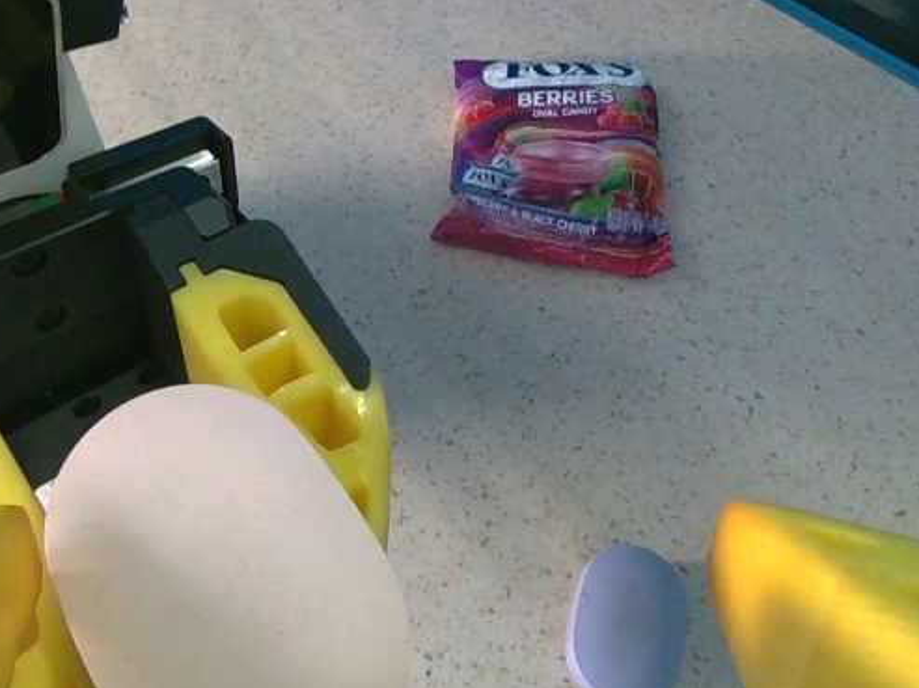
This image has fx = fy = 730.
Q1. Of the lilac oval case @ <629, 623> and the pale pink oval charging case @ <230, 554>, which is farther away from the fingertips on the gripper?
A1. The lilac oval case

Q2. Relative position in the image: is the pale pink oval charging case @ <230, 554> right or left of the berry candy bag @ <554, 163>?
A2. Left

Q3. Down or up in the picture: which way must the pale pink oval charging case @ <230, 554> go to end up at the berry candy bag @ <554, 163>?
A3. Up

Q4. which direction in depth does the berry candy bag @ <554, 163> travel to get to the pale pink oval charging case @ <230, 554>: farther from the camera or closer to it?
A4. Closer

